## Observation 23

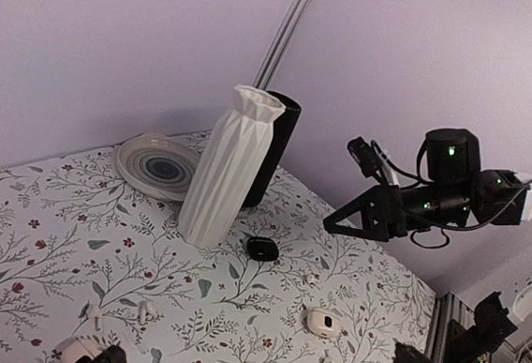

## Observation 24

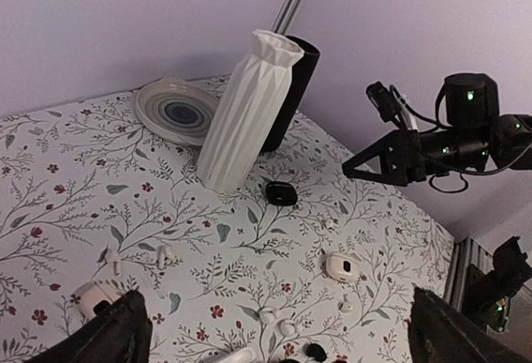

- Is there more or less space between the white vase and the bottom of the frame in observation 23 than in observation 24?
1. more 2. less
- 2.
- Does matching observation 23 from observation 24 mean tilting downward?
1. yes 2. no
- 2.
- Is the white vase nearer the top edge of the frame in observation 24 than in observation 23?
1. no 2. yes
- 2.
